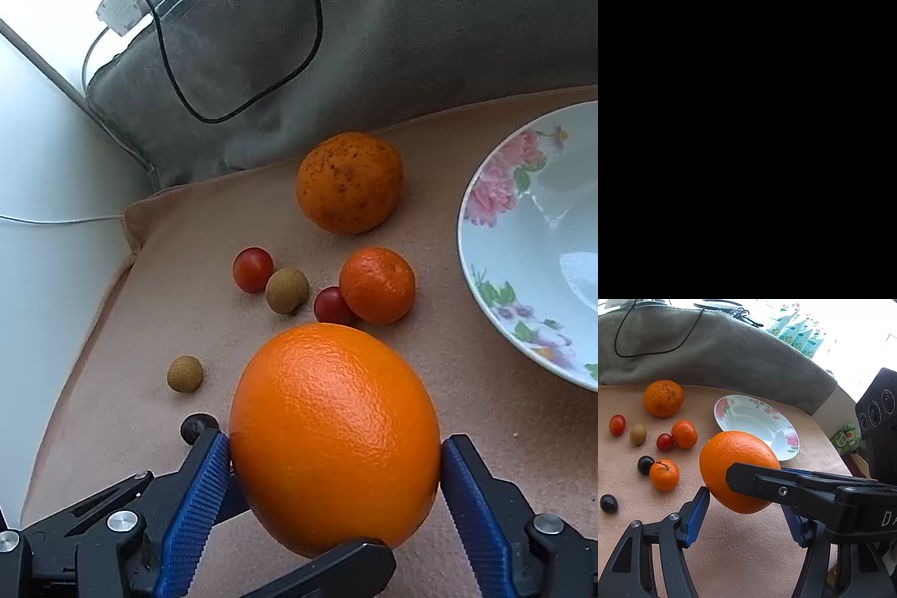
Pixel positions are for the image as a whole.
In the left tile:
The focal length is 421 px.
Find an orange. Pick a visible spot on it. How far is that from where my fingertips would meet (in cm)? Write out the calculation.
Where the fingertips would meet: pixel (335, 448), depth: about 12.9 cm
Orange: pixel (336, 438), depth: about 9.8 cm
Ahead = object depth - fingertip depth = 9.8 - 12.9 = -3.1 cm
Right of the fingertips: about 0.0 cm
Down from the fingertips: about -1.1 cm
Distance = sqrt(ahead^2 + right^2 + down^2) = sqrt((-3.1)^2 + 0.0^2 + (-1.1)^2) = 3.3 cm
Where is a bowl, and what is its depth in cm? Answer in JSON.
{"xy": [492, 297], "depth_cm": 16.6}
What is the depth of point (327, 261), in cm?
28.1
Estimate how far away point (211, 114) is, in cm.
34.3
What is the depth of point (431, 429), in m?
0.11
